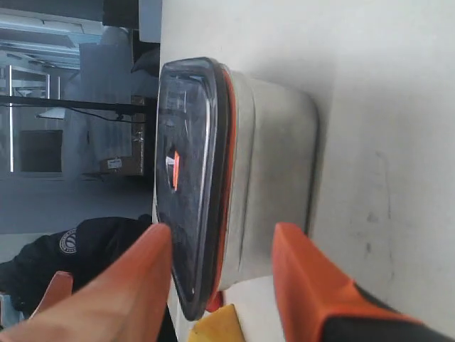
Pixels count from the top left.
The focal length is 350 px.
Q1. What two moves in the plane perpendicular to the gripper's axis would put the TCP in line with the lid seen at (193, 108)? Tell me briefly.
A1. Shift 18 millimetres left and 25 millimetres up.

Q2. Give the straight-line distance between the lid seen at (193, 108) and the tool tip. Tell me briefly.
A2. I estimate 110 millimetres.

